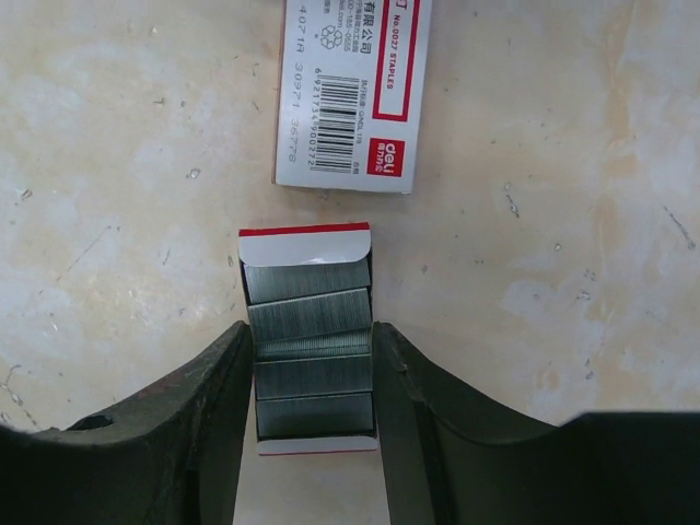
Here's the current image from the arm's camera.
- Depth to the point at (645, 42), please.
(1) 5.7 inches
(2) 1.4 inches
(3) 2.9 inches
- 1
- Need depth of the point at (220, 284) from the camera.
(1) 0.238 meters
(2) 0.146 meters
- 2
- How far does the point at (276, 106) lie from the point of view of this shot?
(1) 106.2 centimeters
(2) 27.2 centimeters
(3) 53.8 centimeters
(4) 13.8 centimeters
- 4
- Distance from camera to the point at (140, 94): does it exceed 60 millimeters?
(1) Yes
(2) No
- 1
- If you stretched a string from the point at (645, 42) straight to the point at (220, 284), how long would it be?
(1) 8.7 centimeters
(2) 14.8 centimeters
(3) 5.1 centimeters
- 2
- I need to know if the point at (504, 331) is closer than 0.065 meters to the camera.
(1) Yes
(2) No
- 2
